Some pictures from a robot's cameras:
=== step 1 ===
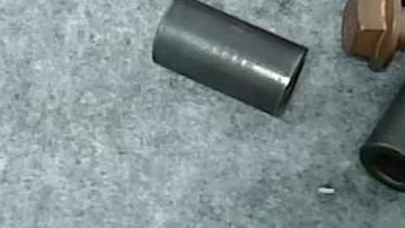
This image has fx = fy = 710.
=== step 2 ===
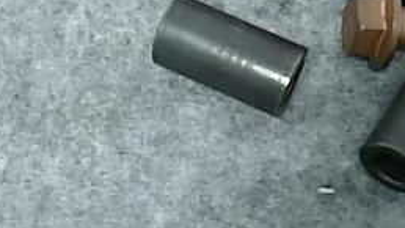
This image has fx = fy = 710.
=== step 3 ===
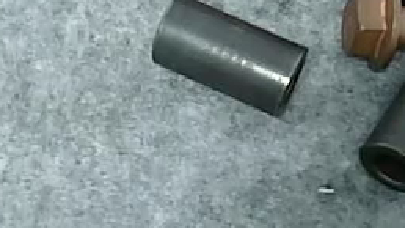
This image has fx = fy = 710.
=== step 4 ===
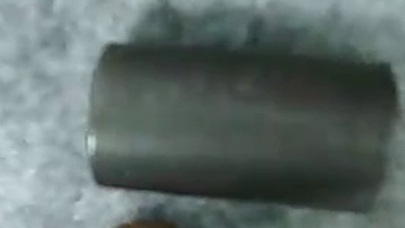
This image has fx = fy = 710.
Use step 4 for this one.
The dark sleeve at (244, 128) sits 8.6cm from the camera.
